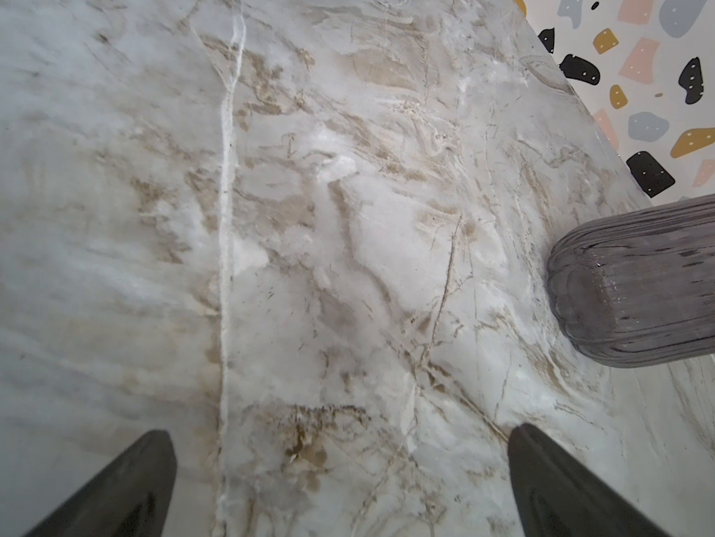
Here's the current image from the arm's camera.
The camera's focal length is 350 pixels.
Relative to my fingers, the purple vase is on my right.
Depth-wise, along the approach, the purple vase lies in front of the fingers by 10.8 cm.
